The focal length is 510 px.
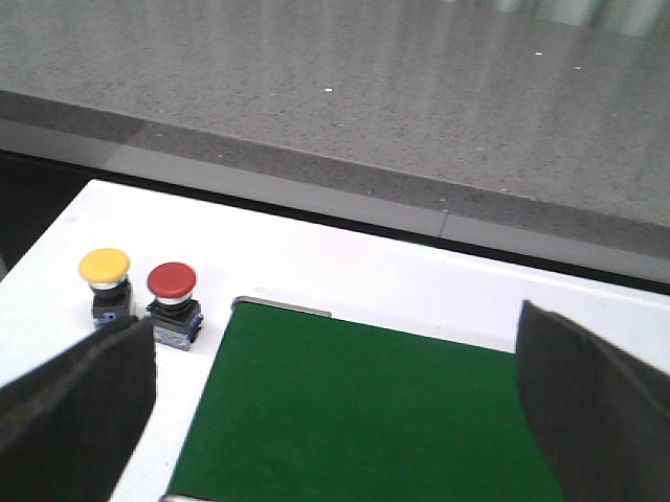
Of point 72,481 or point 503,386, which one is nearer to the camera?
point 72,481

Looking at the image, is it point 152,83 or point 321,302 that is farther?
point 152,83

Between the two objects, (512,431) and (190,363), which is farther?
(190,363)

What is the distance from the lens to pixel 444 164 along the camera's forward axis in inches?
22.01

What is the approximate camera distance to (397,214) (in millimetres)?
586

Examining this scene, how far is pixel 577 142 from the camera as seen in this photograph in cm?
63.8

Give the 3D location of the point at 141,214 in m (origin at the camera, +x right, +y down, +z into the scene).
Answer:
(-0.217, -0.014, 0.575)

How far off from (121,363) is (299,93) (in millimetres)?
580

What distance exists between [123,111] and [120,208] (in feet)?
0.352

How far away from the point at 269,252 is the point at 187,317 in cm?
14.2

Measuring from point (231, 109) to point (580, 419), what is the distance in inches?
21.65

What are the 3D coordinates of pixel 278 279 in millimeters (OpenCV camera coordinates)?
(-59, 54, 529)

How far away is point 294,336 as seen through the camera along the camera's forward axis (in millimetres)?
396

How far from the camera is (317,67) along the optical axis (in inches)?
27.83

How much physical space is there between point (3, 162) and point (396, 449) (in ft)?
1.882

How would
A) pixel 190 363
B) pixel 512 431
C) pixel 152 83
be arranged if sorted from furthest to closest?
pixel 152 83 → pixel 190 363 → pixel 512 431

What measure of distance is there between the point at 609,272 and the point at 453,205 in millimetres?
204

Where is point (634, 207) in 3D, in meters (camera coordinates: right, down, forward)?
(0.313, -0.021, 0.542)

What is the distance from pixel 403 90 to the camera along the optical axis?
0.688m

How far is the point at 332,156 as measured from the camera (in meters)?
0.542

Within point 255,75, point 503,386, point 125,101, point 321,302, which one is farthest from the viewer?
point 255,75

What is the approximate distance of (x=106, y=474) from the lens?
8.7 cm

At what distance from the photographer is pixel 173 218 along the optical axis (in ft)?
1.899
